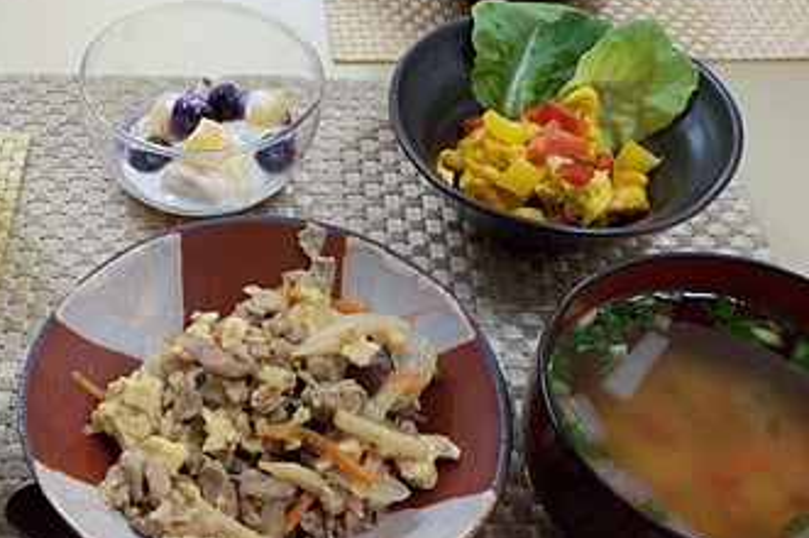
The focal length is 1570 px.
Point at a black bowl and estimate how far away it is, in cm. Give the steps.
Pixel: (453, 101)
Edges: (389, 106), (729, 179)
Span in the image = √((729 - 389)² + (179 - 106)²) = 348 px
Real span ≈ 12.9 cm
Depth = focal length × real span / span in the image = 1570 × 12.9 / 348 = 58.2 cm
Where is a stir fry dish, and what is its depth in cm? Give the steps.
Pixel: (272, 426)
Edges: (106, 495), (433, 353)
Span in the image = √((433 - 106)² + (495 - 353)²) = 357 px
Real span ≈ 11.0 cm
Depth = focal length × real span / span in the image = 1570 × 11.0 / 357 = 48.4 cm
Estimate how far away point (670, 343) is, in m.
0.504
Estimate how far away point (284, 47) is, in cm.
64.5
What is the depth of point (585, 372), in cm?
49.5
